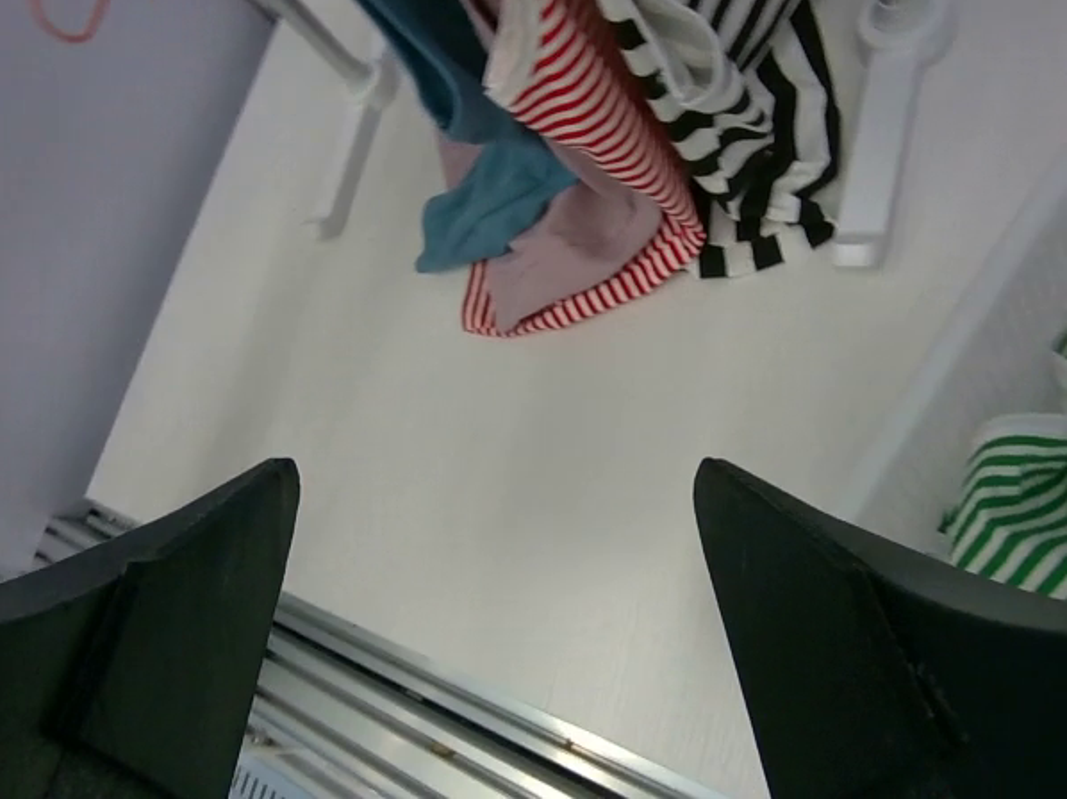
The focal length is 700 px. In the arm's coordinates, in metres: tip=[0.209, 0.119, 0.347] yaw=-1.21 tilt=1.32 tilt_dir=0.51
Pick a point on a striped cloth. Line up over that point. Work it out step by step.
Striped cloth: pixel (1005, 530)
Where the gripper would land: (779, 603)
Offset right in the image ≈ 0.113 m
Offset up in the image ≈ 0.017 m
Image right, in the arm's axes = (cos(yaw), sin(yaw)) = (cos(-1.21), sin(-1.21)) = (0.353, -0.936)
Image up, in the arm's axes = (-sin(yaw), cos(yaw)) = (0.936, 0.353)
Move = offset right * image right + offset up * image up = 0.113 * (0.353, -0.936) + 0.017 * (0.936, 0.353) = (0.056, -0.100) m
Target = tip + move = (0.209, 0.119) + (0.056, -0.100) = (0.265, 0.019) m
Length of the move = sqrt(0.056^2 + (-0.100)^2) = 0.115 m
Lined up before moving (within 0.02 m)? 0.115 >= 0.02, so no
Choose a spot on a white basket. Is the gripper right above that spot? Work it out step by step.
White basket: pixel (985, 370)
Where the gripper would land: (779, 603)
Offset right in the image ≈ 0.125 m
Offset up in the image ≈ 0.096 m
Image right, in the arm's axes = (cos(yaw), sin(yaw)) = (cos(-1.21), sin(-1.21)) = (0.353, -0.936)
Image up, in the arm's axes = (-sin(yaw), cos(yaw)) = (0.936, 0.353)
Move = offset right * image right + offset up * image up = 0.125 * (0.353, -0.936) + 0.096 * (0.936, 0.353) = (0.134, -0.083) m
Target = tip + move = (0.209, 0.119) + (0.134, -0.083) = (0.343, 0.036) m
Length of the move = sqrt(0.134^2 + (-0.083)^2) = 0.158 m
Lined up (within 0.02 m)? 0.158 >= 0.02, so no
